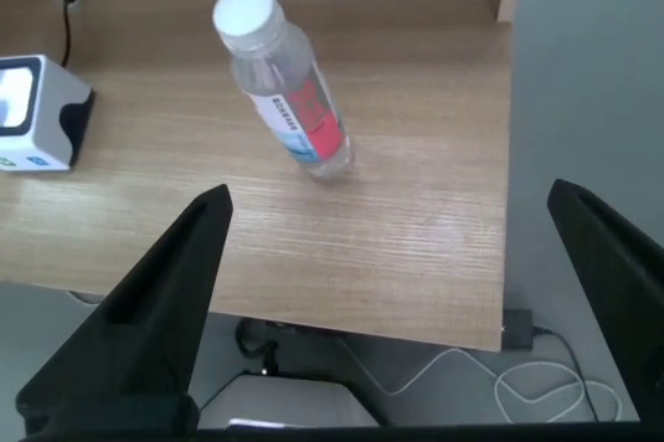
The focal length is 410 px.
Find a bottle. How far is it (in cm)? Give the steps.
Location: (278, 77)
Edge pixels: (250, 97), (318, 70)
Span in pixels = √((318 - 250)² + (97 - 70)²) = 73 px
Actual span ≈ 4.9 cm
Distance from the camera = focal length × actual span / span in pixels = 410 × 4.9 / 73 = 27.5 cm
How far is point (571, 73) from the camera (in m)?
1.182
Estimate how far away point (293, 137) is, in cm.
31.5
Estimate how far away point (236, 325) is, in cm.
111.2
